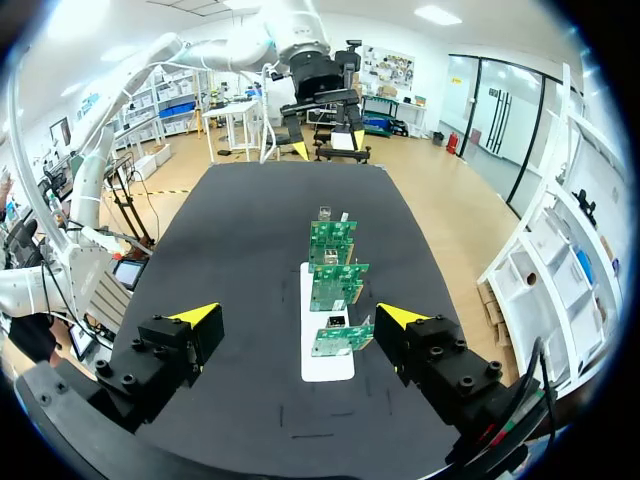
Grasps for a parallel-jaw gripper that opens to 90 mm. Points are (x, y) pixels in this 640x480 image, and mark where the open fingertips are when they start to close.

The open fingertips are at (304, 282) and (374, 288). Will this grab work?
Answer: No

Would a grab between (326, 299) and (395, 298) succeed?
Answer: No

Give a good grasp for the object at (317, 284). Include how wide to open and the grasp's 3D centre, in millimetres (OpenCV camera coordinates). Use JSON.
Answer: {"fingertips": [[305, 272], [371, 273]], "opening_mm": 84, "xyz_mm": [41, 49, 255]}

